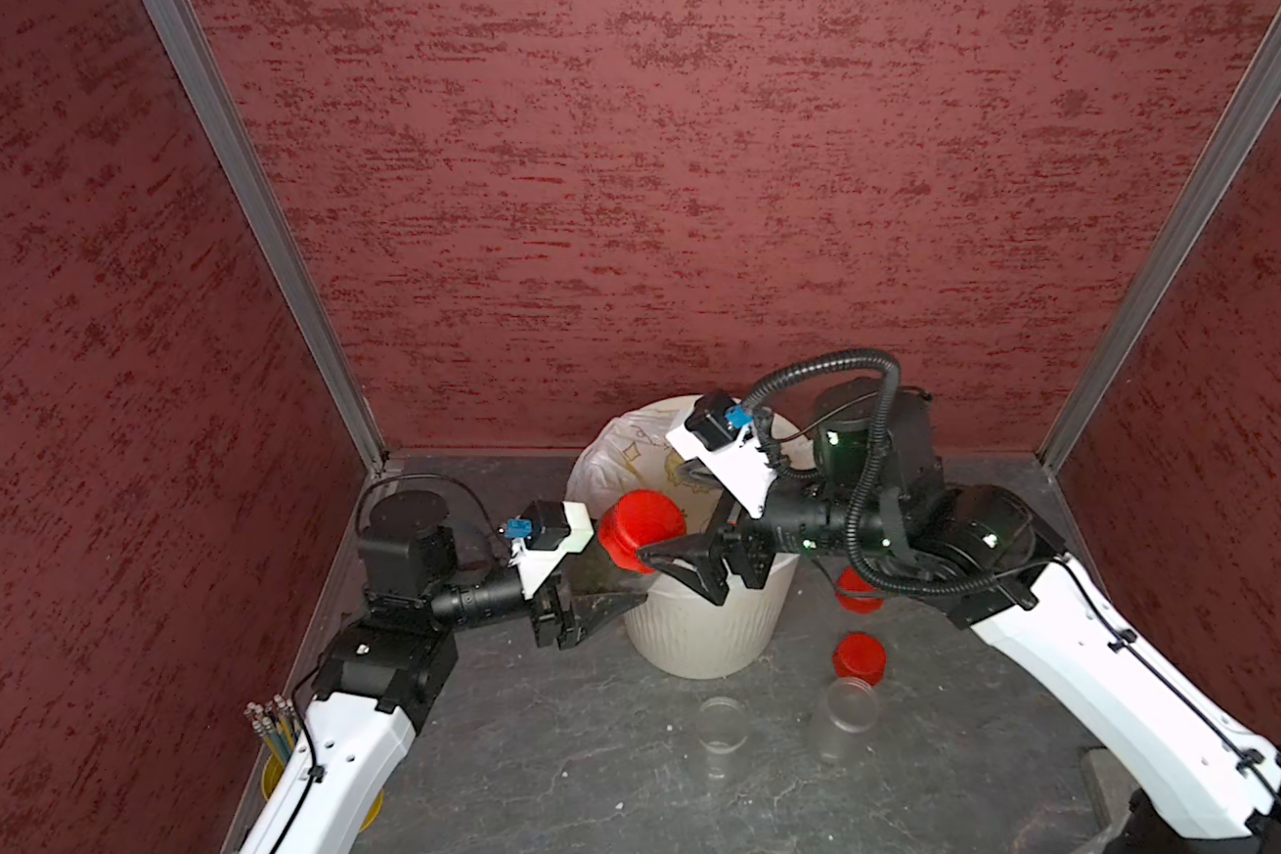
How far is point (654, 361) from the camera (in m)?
1.117
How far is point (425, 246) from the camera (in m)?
0.972
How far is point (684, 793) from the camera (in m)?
0.873
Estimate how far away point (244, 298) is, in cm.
91.5
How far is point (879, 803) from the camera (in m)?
0.865
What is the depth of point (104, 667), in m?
0.682
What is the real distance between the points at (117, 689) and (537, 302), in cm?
68.4
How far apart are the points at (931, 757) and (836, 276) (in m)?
0.662
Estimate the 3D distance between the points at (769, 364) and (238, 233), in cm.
74.3
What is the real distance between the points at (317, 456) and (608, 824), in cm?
70.2
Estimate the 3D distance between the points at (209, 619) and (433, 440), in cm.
51.0
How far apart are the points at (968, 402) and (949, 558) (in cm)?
83.8
